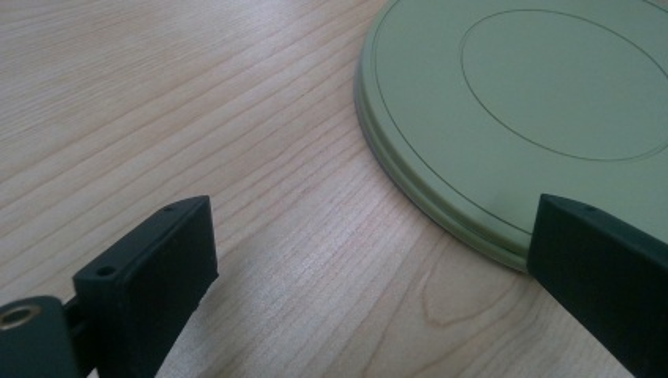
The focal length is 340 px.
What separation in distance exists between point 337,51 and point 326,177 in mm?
69

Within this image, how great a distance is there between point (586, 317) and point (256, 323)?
3.30 inches

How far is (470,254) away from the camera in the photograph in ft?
0.375

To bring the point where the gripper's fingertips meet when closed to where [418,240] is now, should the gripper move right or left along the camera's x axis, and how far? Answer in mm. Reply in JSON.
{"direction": "right", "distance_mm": 19}

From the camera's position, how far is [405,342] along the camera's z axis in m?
0.100

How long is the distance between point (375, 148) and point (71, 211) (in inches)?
4.26

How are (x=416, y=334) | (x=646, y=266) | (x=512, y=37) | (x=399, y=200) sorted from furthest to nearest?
(x=512, y=37), (x=399, y=200), (x=416, y=334), (x=646, y=266)

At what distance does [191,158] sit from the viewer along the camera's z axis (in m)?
0.128

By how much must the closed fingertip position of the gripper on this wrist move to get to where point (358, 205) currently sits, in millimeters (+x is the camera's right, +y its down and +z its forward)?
(-1, -2, 8)

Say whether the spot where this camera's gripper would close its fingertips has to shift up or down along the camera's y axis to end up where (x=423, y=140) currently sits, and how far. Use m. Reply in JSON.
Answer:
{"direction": "up", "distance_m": 0.024}

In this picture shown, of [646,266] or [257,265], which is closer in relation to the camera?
[646,266]

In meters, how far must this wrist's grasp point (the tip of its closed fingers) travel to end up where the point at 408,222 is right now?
0.018

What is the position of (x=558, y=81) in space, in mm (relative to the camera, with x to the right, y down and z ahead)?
(86, -41, 130)

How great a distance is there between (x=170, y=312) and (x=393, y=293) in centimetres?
6.5

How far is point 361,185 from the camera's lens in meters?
0.126

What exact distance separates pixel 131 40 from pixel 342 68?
9.9cm

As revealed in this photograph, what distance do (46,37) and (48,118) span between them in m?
0.052

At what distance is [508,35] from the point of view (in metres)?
0.145

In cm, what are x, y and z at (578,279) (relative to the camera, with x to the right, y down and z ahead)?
(5.4, 2.0, 7.5)

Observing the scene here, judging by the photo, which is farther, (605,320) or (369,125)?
(369,125)

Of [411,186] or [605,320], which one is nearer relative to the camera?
[605,320]

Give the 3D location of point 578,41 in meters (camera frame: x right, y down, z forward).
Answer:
(0.105, -0.064, 0.146)

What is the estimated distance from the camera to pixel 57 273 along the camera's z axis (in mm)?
106

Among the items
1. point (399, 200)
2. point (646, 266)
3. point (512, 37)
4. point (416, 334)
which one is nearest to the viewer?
point (646, 266)

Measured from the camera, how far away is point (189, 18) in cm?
16.7

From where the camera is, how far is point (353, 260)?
112 mm

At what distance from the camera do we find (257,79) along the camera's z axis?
0.490ft
